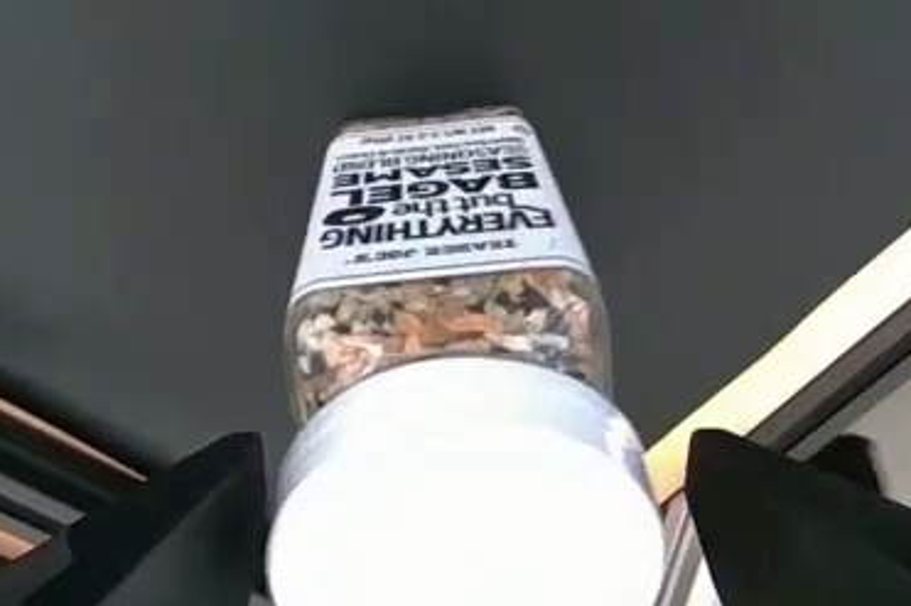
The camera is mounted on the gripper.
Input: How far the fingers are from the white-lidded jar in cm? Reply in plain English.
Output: The fingertips are 2.3 cm from the white-lidded jar.
